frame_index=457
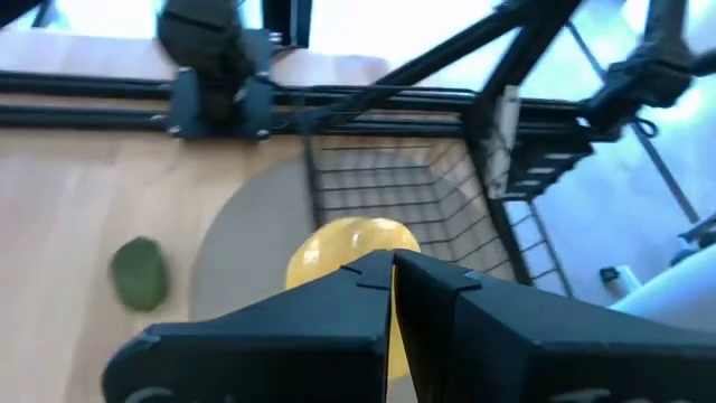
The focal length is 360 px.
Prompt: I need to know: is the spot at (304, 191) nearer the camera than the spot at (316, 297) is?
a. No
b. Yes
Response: a. No

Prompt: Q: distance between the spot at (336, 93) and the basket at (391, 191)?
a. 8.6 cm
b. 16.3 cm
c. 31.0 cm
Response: b. 16.3 cm

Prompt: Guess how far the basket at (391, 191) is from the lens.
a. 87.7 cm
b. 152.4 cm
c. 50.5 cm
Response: c. 50.5 cm

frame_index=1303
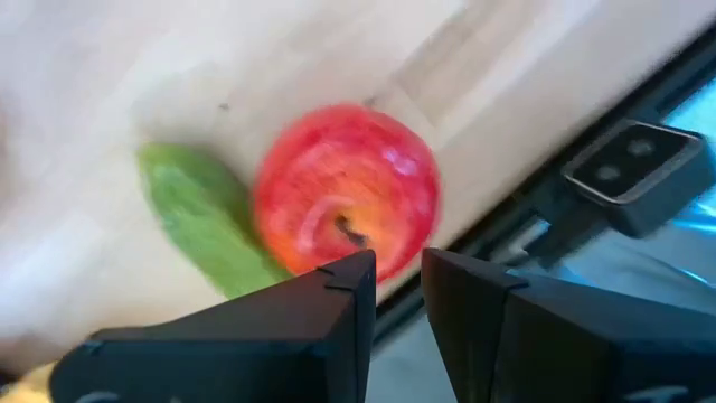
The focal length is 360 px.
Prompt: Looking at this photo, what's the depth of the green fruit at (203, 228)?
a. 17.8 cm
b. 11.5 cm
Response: a. 17.8 cm

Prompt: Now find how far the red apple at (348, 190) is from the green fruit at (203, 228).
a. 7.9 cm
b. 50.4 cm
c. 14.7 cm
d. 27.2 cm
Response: a. 7.9 cm

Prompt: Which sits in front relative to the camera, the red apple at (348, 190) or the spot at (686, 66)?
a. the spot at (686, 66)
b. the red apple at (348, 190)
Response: b. the red apple at (348, 190)

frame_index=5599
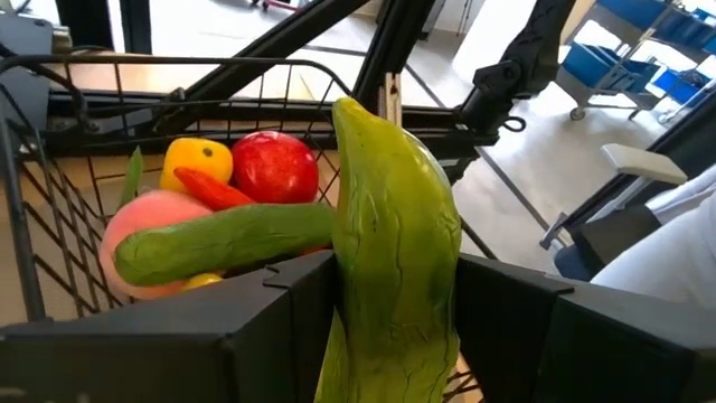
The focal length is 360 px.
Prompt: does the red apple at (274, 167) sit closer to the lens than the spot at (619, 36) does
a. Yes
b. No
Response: a. Yes

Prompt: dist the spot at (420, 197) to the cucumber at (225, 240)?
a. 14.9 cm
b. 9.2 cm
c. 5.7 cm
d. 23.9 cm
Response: a. 14.9 cm

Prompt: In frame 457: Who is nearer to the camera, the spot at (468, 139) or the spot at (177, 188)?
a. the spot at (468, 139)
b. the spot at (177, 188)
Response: b. the spot at (177, 188)

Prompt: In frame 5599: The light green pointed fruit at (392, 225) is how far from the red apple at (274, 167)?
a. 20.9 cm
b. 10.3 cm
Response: a. 20.9 cm

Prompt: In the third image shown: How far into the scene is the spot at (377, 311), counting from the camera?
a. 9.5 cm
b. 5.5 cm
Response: a. 9.5 cm

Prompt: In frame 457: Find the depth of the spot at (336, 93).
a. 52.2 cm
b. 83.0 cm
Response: a. 52.2 cm

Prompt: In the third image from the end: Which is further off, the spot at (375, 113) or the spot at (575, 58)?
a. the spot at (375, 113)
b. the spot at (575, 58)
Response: b. the spot at (575, 58)

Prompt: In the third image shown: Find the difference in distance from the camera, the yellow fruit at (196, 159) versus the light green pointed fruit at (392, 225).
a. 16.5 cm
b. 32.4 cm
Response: a. 16.5 cm

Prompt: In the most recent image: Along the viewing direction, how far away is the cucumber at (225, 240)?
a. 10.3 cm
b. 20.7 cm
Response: b. 20.7 cm

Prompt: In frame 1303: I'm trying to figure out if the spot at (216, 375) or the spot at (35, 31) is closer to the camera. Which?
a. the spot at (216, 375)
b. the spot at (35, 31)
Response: a. the spot at (216, 375)

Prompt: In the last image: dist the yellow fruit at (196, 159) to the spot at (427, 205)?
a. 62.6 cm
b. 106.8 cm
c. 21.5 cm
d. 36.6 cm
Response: c. 21.5 cm

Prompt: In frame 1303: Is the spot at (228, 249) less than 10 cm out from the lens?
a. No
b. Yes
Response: a. No

